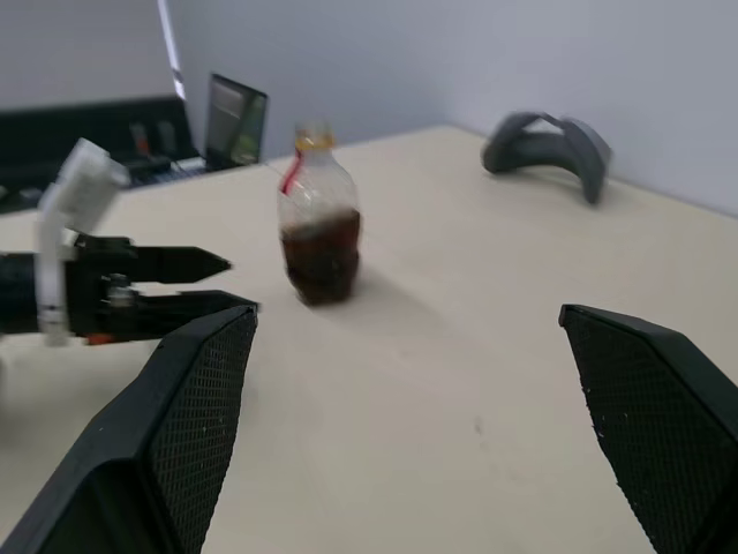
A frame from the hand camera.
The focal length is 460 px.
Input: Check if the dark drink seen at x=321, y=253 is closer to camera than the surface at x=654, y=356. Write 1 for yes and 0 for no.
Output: 0
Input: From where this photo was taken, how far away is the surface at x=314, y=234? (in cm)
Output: The depth is 38.9 centimeters.
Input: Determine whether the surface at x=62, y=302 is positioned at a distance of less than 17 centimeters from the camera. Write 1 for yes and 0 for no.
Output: 0
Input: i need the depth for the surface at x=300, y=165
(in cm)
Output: The surface at x=300, y=165 sits about 38.1 centimeters away.
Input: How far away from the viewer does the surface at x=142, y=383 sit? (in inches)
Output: Roughly 2.6 inches from the viewpoint.
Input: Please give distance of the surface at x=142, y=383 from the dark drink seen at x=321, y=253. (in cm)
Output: approx 33.4 centimeters
